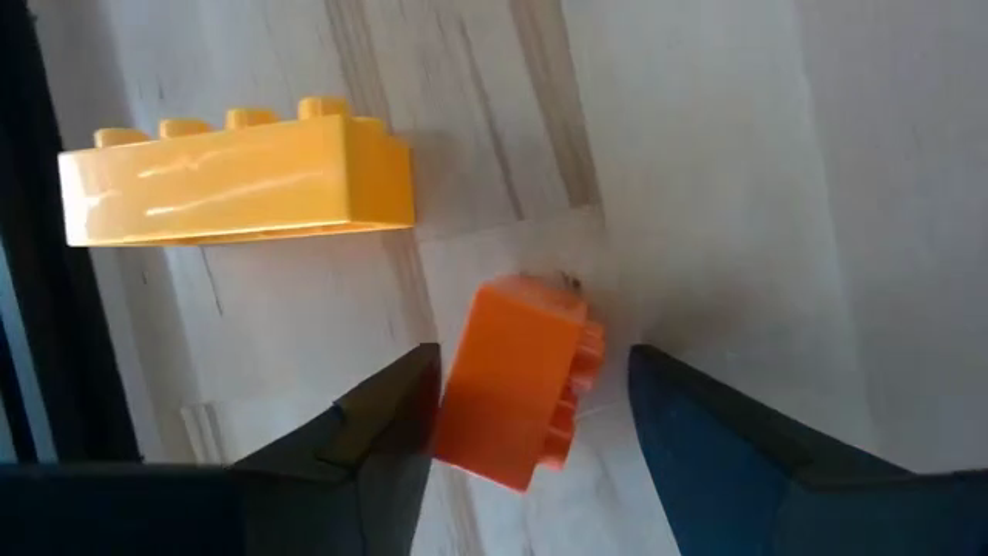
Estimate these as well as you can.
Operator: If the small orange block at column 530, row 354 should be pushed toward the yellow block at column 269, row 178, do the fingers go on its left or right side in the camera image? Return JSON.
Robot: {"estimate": "right"}
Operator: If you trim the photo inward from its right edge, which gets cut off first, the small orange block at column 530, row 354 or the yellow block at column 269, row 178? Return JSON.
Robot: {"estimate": "the small orange block"}
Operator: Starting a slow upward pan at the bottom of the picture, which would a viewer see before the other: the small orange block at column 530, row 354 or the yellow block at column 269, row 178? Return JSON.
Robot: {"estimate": "the small orange block"}
